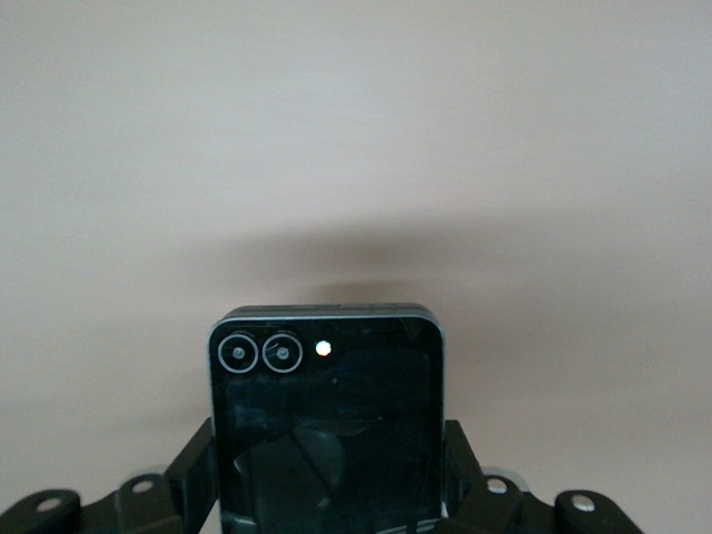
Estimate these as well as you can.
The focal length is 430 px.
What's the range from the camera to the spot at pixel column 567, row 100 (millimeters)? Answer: Approx. 226 millimeters.
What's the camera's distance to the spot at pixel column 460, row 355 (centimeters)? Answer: Approx. 25.4 centimeters.
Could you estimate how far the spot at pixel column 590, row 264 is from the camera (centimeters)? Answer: Approx. 24.7 centimeters.
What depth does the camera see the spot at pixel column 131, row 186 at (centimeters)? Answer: Approx. 22.3 centimeters.
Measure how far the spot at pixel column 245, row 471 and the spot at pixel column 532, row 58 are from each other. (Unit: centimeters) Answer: Approx. 23.1 centimeters.
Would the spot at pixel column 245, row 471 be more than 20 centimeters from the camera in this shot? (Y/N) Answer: N.
